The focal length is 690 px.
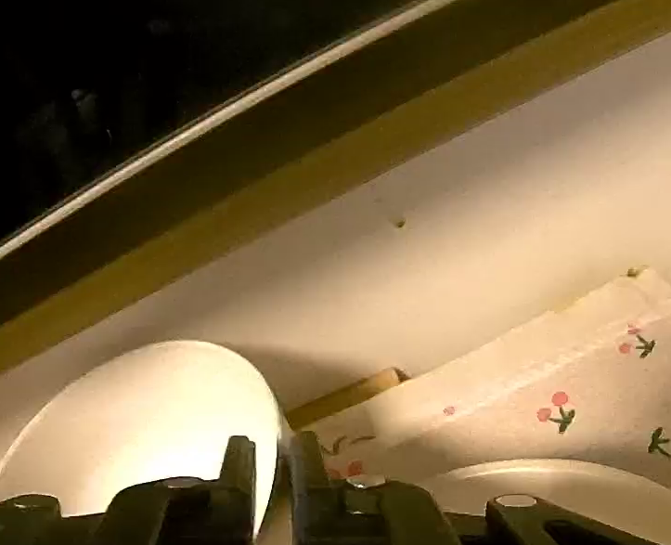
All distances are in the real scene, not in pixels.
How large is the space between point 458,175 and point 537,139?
0.026m

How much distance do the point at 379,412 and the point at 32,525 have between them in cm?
15.0

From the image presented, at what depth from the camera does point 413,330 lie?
227mm

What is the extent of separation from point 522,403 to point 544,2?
0.377 ft

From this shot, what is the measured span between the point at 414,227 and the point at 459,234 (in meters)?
0.015

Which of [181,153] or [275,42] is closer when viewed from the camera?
[275,42]

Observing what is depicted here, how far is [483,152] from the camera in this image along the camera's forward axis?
0.637ft

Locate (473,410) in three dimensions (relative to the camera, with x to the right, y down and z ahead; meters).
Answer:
(0.042, 0.042, 0.204)

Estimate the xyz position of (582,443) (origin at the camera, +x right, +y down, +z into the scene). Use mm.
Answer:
(69, 46, 179)

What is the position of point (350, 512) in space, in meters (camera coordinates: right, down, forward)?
(0.003, 0.035, 0.096)

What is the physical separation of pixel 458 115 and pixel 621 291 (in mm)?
79

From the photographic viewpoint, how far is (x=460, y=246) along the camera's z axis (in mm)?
211

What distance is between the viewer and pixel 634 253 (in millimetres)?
224

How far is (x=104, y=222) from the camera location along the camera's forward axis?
20.4 cm

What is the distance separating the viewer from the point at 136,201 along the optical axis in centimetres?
20.1

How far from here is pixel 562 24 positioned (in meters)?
0.172

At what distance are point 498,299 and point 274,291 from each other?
0.074m

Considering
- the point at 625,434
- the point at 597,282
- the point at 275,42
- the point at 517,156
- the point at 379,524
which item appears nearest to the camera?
the point at 379,524

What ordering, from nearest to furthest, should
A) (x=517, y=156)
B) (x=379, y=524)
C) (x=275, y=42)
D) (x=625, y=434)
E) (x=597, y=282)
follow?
(x=379, y=524), (x=275, y=42), (x=625, y=434), (x=517, y=156), (x=597, y=282)

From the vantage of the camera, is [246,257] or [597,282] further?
[597,282]

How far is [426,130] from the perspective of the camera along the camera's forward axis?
18.6cm

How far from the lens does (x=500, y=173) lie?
0.199 m

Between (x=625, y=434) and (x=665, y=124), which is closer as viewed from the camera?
(x=625, y=434)
